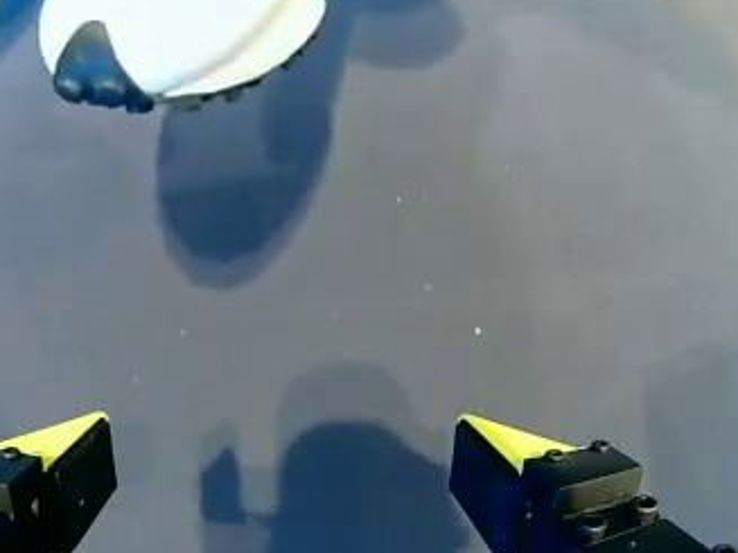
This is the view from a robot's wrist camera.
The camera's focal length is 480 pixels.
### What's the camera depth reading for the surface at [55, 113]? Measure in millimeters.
The z-distance from the camera to the surface at [55, 113] is 284 mm.

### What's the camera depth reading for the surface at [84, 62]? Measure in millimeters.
The z-distance from the camera to the surface at [84, 62] is 109 mm.

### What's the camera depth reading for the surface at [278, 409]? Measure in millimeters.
The z-distance from the camera to the surface at [278, 409] is 238 mm.

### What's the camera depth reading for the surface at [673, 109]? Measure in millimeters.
The z-distance from the camera to the surface at [673, 109] is 303 mm.

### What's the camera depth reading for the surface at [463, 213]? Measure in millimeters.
The z-distance from the camera to the surface at [463, 213] is 271 mm.

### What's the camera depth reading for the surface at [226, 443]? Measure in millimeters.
The z-distance from the camera to the surface at [226, 443] is 231 mm.

